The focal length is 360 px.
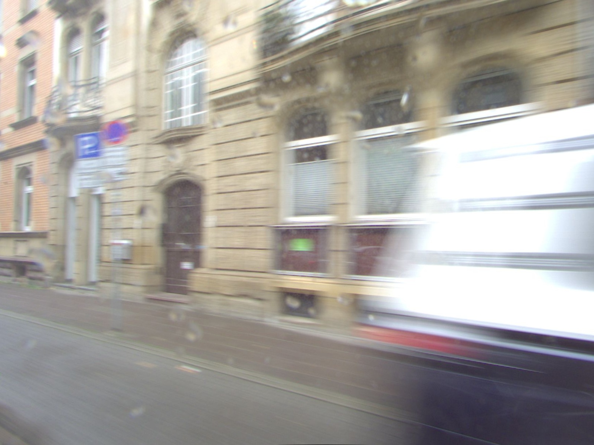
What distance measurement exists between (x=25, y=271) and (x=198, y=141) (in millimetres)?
8929

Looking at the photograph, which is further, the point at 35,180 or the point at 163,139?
the point at 35,180

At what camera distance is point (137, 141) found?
884 cm

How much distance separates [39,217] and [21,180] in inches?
79.8

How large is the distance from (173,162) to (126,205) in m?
1.80

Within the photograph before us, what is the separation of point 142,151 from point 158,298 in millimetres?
3260

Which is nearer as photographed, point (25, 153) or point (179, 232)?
point (179, 232)

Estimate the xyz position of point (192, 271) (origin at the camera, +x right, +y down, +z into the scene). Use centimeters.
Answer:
(-231, 104, 820)

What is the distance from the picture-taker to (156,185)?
28.4 feet

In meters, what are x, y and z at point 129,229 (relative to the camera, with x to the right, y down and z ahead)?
(-3.94, 0.17, 8.84)

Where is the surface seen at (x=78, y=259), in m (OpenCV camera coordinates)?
(-5.83, 0.96, 10.15)

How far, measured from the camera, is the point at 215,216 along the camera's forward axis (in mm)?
7212

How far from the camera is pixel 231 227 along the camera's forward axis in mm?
6993

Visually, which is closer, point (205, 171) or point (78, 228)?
point (205, 171)

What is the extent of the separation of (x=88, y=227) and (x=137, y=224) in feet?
8.30

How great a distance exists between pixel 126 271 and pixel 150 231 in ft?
3.46

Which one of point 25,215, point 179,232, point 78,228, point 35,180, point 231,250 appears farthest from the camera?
point 25,215

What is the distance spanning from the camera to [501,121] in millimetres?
1009

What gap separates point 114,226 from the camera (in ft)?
30.4

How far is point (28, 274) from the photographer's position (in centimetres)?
1188

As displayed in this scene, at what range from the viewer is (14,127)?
42.9 ft

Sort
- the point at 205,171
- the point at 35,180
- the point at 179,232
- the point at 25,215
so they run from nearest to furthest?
the point at 205,171 → the point at 179,232 → the point at 35,180 → the point at 25,215

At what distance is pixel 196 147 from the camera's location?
7.90 m
